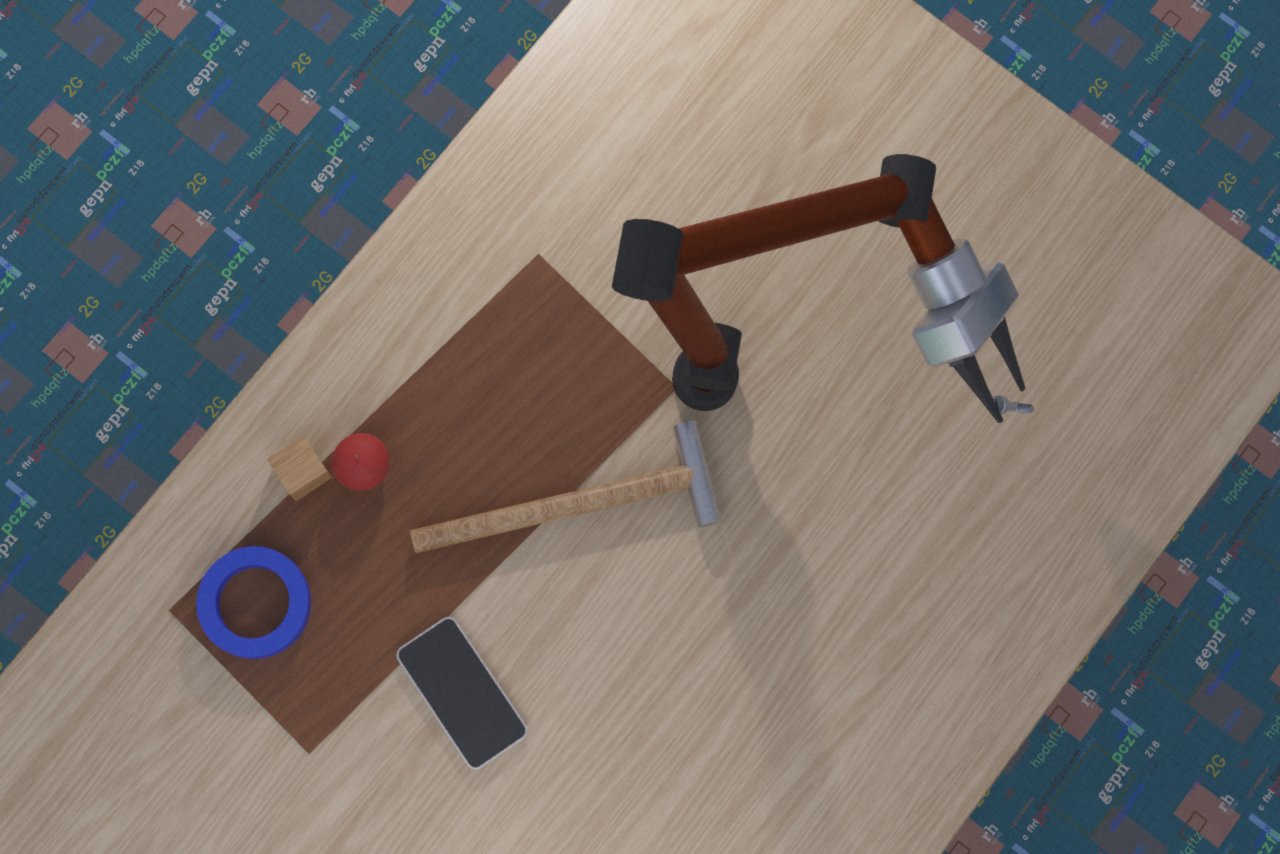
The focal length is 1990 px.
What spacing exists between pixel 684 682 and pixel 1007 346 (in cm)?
47.9

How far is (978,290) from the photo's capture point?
1940mm

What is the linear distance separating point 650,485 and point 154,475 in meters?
0.964

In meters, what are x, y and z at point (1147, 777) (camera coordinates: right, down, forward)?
(0.695, 0.480, 2.719)

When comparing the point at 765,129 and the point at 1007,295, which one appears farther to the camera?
the point at 765,129

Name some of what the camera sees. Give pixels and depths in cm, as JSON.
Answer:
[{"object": "phone", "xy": [462, 693], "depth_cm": 204.7}]

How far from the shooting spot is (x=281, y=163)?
284.7cm

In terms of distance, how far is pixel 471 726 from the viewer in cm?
204.1

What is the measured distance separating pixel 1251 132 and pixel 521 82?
124.9 cm

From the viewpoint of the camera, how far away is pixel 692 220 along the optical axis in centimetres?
216.1

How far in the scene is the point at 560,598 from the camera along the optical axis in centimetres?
207.9

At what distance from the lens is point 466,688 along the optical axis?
6.720ft

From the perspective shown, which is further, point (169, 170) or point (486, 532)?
point (169, 170)

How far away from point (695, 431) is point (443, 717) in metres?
0.396

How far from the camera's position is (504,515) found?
2.066 m

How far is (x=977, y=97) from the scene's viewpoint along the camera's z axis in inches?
86.54

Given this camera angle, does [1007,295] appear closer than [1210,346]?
Yes

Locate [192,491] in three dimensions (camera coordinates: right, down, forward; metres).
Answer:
(-0.470, 0.068, 2.088)
